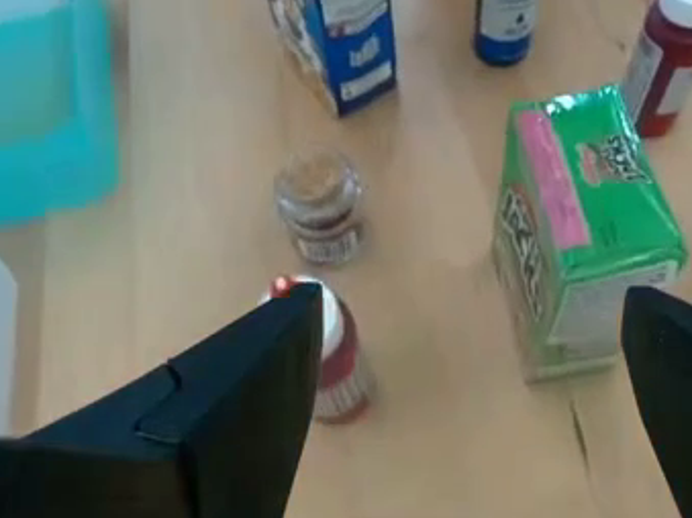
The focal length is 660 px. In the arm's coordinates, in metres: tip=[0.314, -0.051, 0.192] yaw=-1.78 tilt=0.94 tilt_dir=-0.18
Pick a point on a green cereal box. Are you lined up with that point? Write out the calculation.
Green cereal box: pixel (582, 229)
Going straight down, the gripper lands at: (455, 511)
Error right in the picture ≈ 0.039 m
Error up in the picture ≈ 0.060 m
Picture right, in the arm's axes = (cos(yaw), sin(yaw)) = (cos(-1.78), sin(-1.78)) = (-0.208, -0.978)
Picture up, in the arm's axes = (-sin(yaw), cos(yaw)) = (0.978, -0.208)
Move = error right · picture right + error up · picture up = 0.039 · (-0.208, -0.978) + 0.060 · (0.978, -0.208) = (0.051, -0.051) m
Target = tip + move = (0.314, -0.051) + (0.051, -0.051) = (0.365, -0.102) m
Length of the move = √(0.051² + (-0.051)²) = 0.072 m
Lined up (within 0.02 m)? 0.072 ≥ 0.02, so no
